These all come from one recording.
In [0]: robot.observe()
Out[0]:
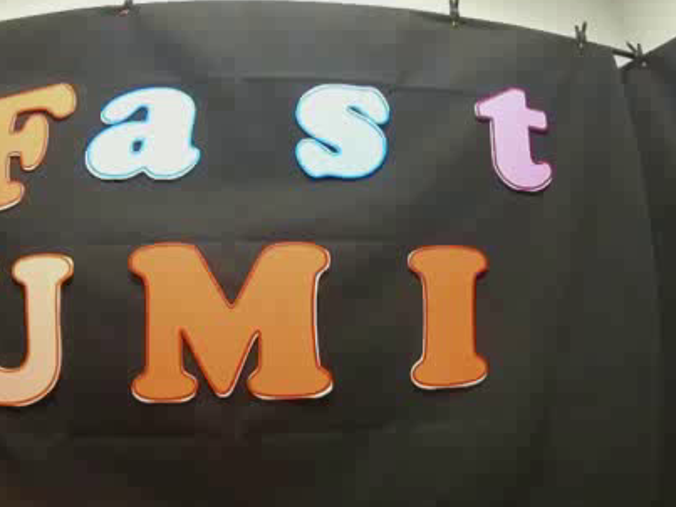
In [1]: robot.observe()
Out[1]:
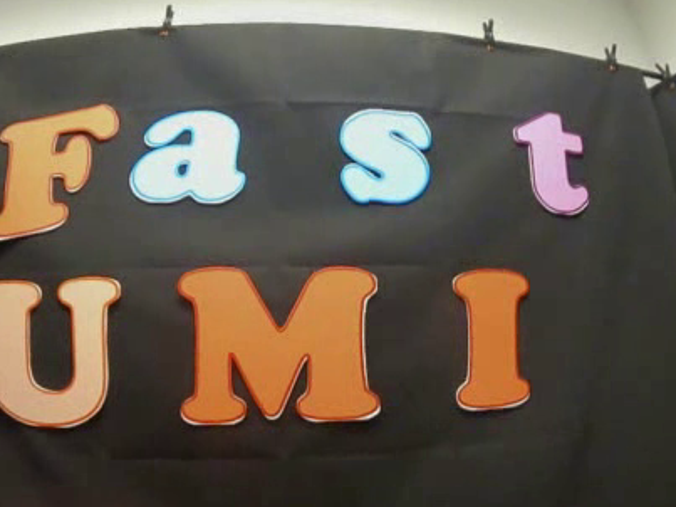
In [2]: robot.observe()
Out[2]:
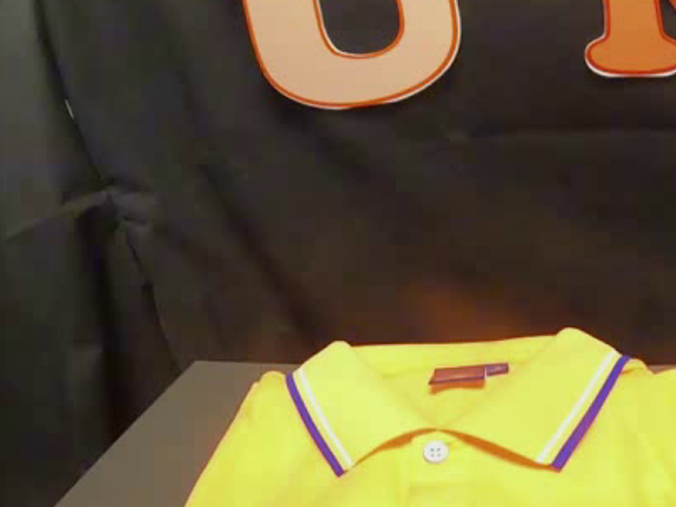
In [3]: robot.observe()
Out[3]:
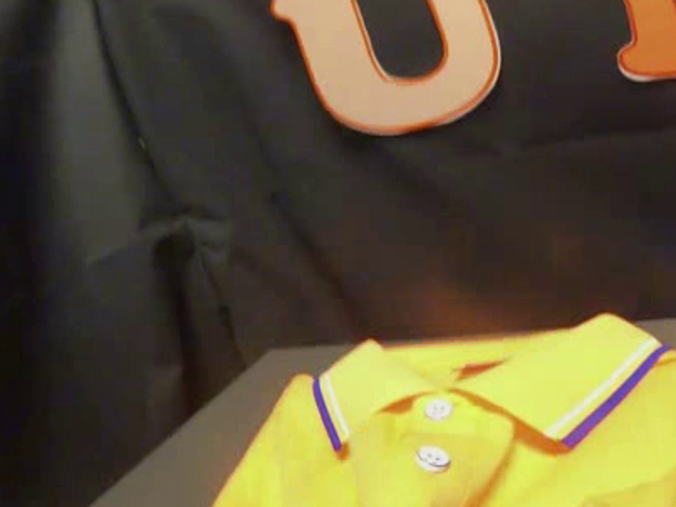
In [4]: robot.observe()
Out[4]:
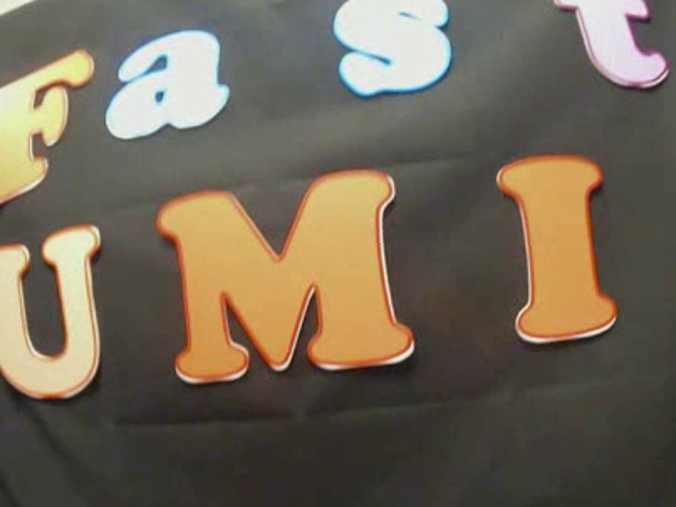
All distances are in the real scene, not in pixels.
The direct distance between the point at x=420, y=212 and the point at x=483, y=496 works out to 509 millimetres.
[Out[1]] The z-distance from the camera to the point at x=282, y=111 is 1144 millimetres.
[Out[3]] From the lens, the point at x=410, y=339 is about 772 millimetres away.
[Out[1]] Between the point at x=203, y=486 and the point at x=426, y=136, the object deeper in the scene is the point at x=426, y=136.
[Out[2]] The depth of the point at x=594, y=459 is 226 millimetres.
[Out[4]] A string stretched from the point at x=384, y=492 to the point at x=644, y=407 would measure 444 millimetres.
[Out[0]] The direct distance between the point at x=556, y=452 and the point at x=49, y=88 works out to 1454 millimetres.
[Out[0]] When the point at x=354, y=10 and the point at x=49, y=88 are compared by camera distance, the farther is the point at x=354, y=10.
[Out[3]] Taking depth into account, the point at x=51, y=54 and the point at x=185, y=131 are 273 millimetres apart.
